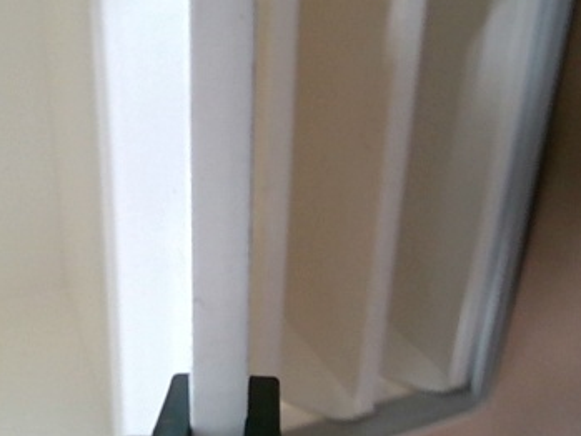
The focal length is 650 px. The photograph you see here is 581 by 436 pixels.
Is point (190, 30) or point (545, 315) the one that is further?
point (545, 315)

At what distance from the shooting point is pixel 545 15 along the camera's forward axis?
305mm

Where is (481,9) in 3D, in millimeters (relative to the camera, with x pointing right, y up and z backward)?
(96, 105, -324)

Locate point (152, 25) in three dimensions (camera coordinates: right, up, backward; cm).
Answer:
(-3.9, 5.5, -18.0)

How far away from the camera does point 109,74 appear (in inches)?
9.40

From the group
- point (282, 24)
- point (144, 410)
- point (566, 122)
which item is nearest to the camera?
point (282, 24)

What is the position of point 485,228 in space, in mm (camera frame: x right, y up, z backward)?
(105, -6, -353)

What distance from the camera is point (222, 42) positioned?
0.360 feet

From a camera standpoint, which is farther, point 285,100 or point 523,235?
point 523,235

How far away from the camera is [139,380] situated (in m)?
0.269

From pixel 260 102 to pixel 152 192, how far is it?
2.66 inches

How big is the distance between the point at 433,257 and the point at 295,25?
0.194m

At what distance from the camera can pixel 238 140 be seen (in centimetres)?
11.6

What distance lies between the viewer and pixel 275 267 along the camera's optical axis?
11.08 inches

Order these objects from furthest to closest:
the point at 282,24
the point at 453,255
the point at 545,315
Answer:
1. the point at 453,255
2. the point at 545,315
3. the point at 282,24

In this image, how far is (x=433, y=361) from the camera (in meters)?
0.403

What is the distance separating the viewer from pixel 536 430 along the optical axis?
0.367 metres

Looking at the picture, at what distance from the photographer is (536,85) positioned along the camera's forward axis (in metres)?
0.319

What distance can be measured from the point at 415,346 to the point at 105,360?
19.7 cm

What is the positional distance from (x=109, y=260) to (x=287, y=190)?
0.089 m

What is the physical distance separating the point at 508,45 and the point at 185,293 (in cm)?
25.2

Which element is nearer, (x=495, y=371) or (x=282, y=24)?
(x=282, y=24)

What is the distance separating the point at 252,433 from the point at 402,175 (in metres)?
0.195
